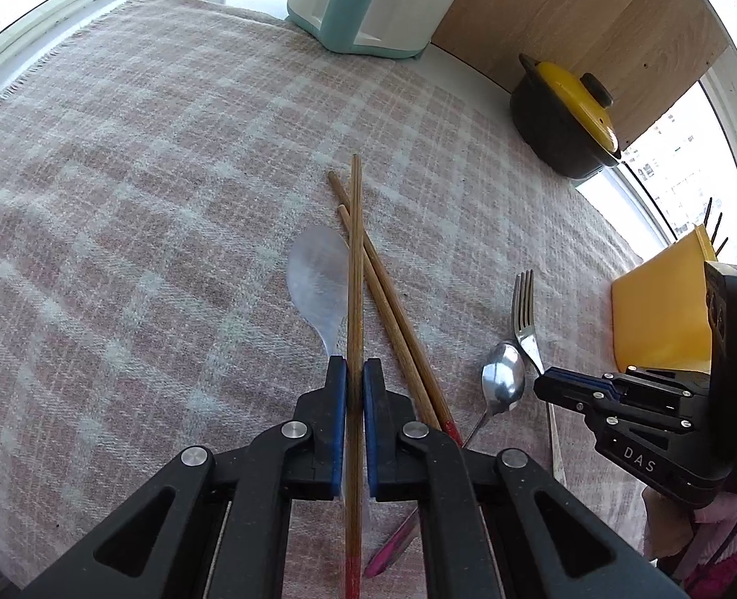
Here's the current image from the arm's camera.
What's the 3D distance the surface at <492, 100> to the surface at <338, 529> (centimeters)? 45.0
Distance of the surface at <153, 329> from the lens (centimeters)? 12.4
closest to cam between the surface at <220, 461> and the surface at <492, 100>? surface at <220, 461>
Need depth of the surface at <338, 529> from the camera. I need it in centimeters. 12.8
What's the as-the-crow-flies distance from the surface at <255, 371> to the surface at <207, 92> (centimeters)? 19.5
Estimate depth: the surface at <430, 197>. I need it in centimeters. 21.6
